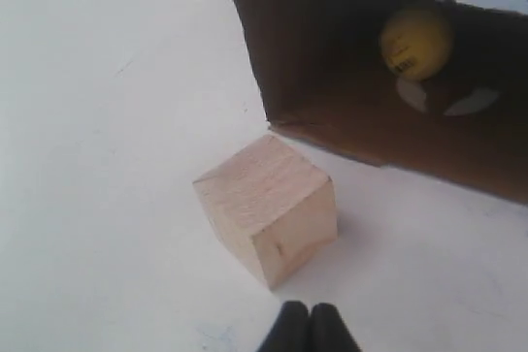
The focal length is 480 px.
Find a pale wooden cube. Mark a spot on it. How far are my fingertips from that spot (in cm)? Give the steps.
Where the fingertips would meet: pixel (307, 339), depth ~ 12.0 cm
Pale wooden cube: pixel (266, 207), depth ~ 27.3 cm
Ahead = object depth - fingertip depth = 27.3 - 12.0 = 15.3 cm
Right of the fingertips ~ -2.4 cm
Down from the fingertips ~ -3.5 cm
Straight-line distance = sqrt(ahead**2 + right**2 + down**2) = sqrt(15.3**2 + (-2.4)**2 + (-3.5)**2) = 15.9 cm
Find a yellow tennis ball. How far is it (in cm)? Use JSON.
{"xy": [415, 43], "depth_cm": 39.9}
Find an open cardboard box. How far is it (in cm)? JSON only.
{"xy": [505, 146], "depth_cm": 35.8}
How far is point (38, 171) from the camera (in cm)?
40.9
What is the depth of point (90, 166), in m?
0.405
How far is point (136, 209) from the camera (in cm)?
36.9
